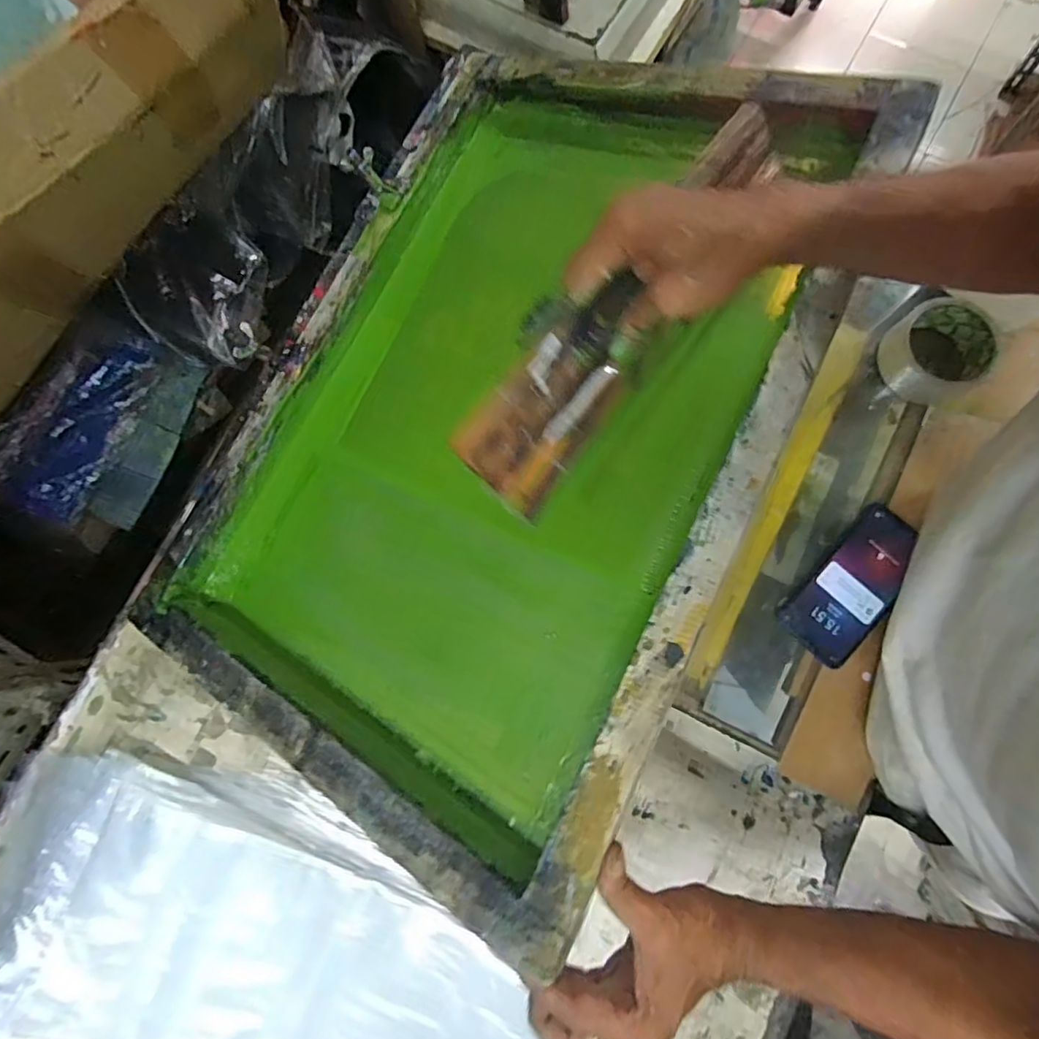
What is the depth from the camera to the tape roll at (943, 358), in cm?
53.1
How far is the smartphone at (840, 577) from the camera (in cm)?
51.1
